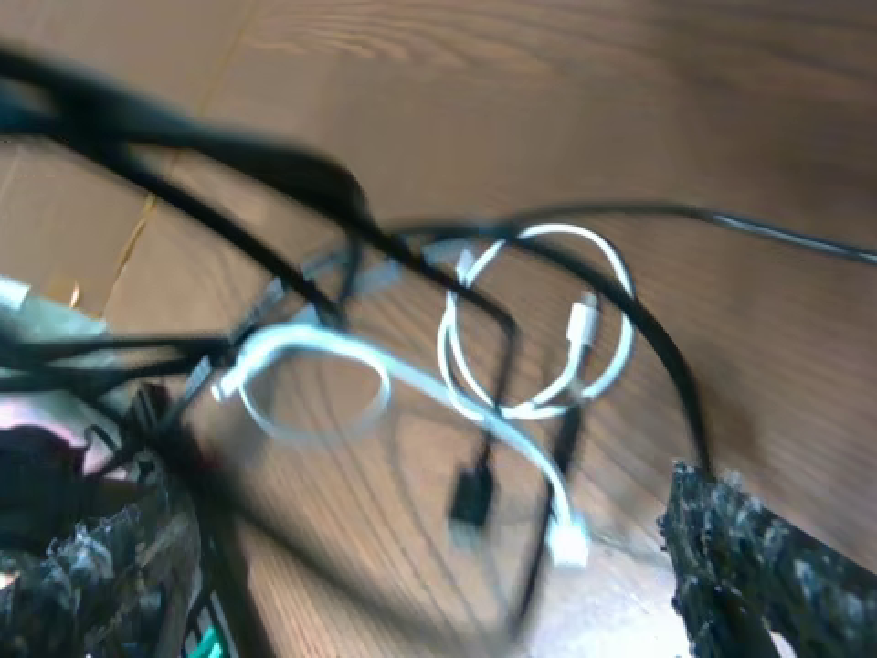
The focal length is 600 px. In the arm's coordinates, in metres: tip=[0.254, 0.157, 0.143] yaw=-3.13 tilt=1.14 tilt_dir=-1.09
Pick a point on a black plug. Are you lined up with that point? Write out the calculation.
Black plug: pixel (470, 505)
Going straight down, the gripper lands at: (749, 603)
Offset right in the picture ≈ -0.114 m
Offset up in the picture ≈ 0.048 m
Picture right, in the arm's axes = (cos(yaw), sin(yaw)) = (cos(-3.13), sin(-3.13)) = (-1.000, -0.012)
Picture up, in the arm's axes = (-sin(yaw), cos(yaw)) = (0.012, -1.000)
Move = offset right · picture right + offset up · picture up = -0.114 · (-1.000, -0.012) + 0.048 · (0.012, -1.000) = (0.115, -0.047) m
Target = tip + move = (0.254, 0.157) + (0.115, -0.047) = (0.369, 0.110) m
Length of the move = √(0.115² + (-0.047)²) = 0.124 m
Lined up (within 0.02 m)? 0.124 ≥ 0.02, so no
